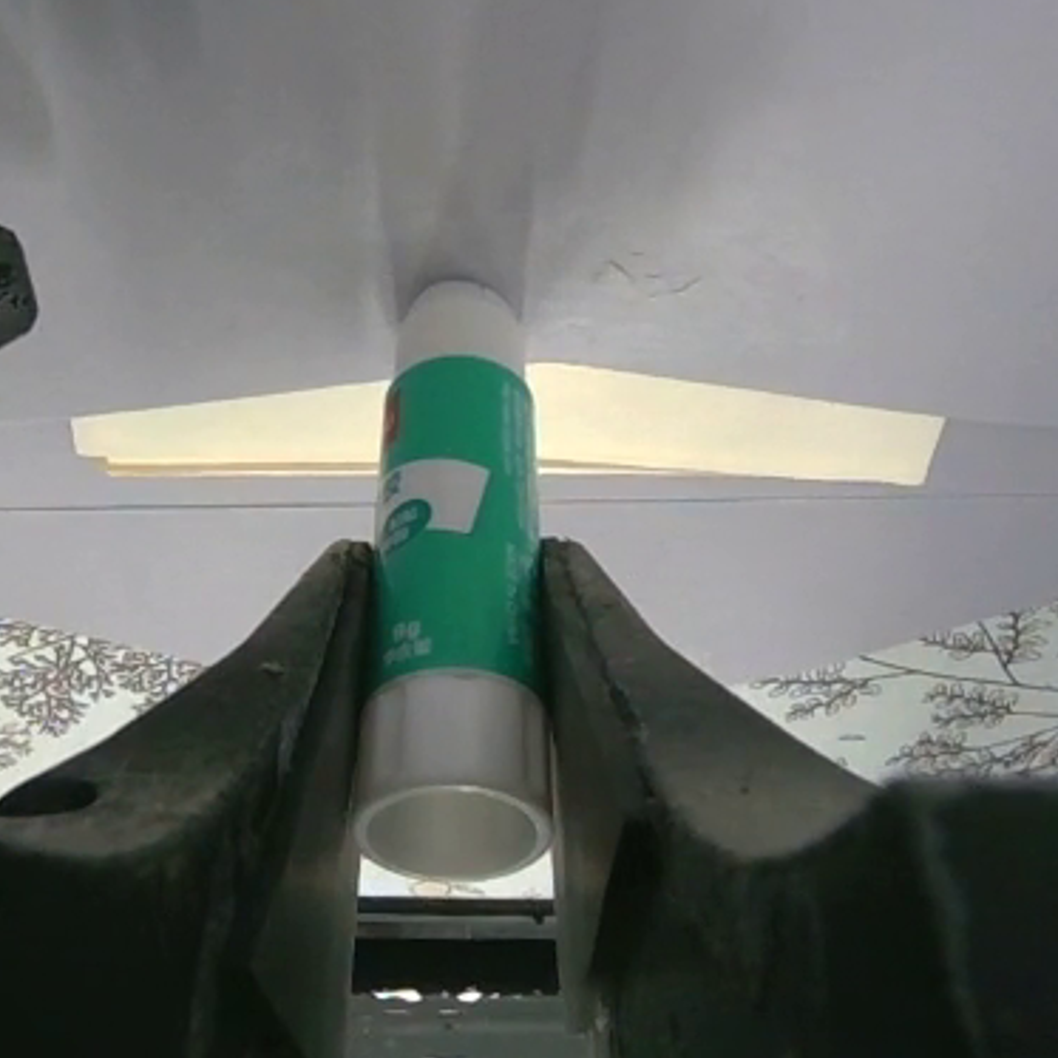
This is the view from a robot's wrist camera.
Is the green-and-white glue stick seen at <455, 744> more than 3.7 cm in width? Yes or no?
no

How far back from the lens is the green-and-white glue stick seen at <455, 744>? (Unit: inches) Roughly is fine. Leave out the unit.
4

